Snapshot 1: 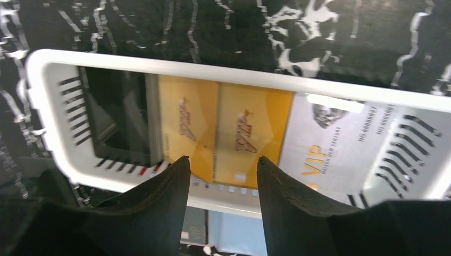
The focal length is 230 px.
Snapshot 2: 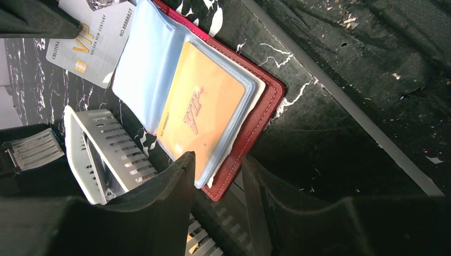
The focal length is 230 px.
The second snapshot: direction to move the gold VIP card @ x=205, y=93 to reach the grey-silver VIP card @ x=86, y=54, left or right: left
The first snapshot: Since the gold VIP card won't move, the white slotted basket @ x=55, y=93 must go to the right in the image to meet it.
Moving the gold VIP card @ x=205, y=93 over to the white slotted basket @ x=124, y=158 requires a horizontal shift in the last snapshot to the left.
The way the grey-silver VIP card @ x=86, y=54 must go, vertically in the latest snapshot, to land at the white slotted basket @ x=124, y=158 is down.
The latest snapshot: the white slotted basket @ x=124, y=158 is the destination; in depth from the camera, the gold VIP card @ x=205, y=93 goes farther
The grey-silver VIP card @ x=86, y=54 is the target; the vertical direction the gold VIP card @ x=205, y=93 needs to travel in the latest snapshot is up.
